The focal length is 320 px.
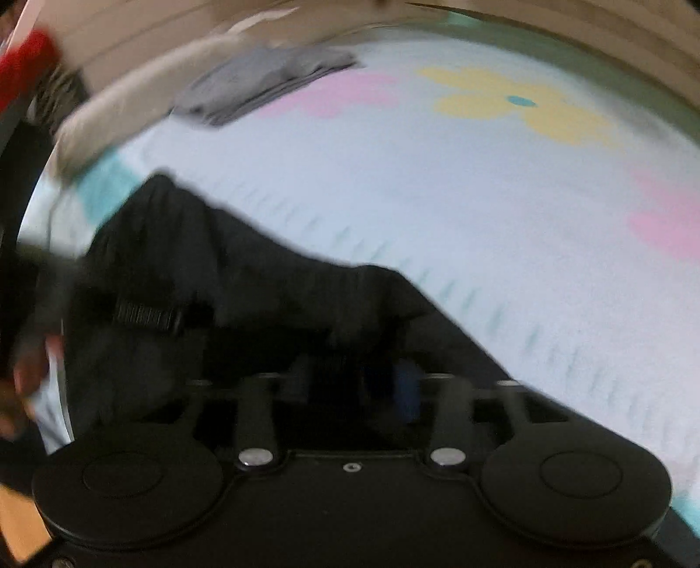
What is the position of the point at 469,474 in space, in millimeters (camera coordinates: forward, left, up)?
(51, -22, -36)

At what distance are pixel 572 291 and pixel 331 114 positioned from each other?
36.3cm

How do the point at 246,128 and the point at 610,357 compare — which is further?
the point at 246,128

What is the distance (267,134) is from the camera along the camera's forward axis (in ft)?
1.27

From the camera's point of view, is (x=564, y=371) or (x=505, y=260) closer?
(x=564, y=371)

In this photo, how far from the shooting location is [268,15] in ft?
2.33

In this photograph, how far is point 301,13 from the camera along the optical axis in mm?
701

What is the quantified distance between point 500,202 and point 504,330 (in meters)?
0.13

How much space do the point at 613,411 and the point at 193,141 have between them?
0.56 metres

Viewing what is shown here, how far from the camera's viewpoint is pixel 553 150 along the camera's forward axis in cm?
31.9

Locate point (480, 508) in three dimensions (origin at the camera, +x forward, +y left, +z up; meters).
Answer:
(0.042, -0.021, -0.037)

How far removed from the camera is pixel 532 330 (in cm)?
18.6

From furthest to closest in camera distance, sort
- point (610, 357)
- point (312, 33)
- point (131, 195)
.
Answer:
point (312, 33), point (131, 195), point (610, 357)

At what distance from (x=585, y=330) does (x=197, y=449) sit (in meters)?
0.23

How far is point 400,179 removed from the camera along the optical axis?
295mm

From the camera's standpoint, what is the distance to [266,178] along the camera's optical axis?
1.042 ft

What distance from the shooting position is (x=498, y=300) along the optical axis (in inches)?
8.00

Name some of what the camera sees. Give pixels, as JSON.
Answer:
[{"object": "pants", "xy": [244, 296]}]
